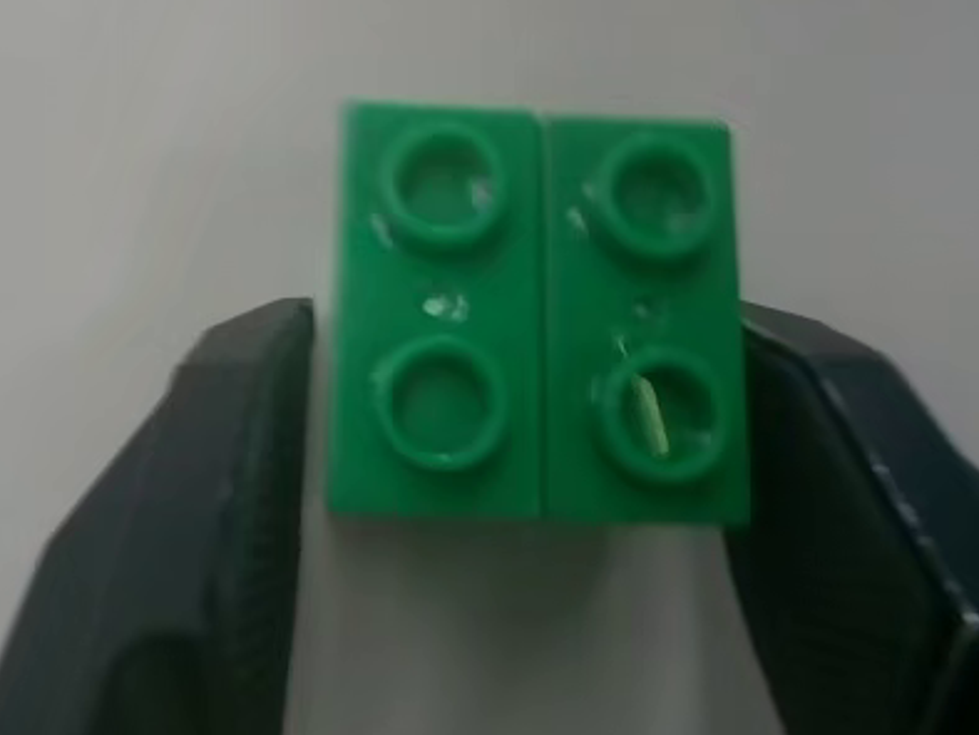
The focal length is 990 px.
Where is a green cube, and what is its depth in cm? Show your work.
Position in the image: (438, 254)
Endpoints: (434, 516), (441, 111)
Apparent span = sqrt((441 - 434)^2 + (516 - 111)^2) = 405 px
True span: about 3.3 cm
Distance from the camera = focal length * true span / apparent span = 990 * 3.3 / 405 = 8.1 cm
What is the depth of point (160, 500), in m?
0.066
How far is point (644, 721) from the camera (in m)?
0.091
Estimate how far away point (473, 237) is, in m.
0.081
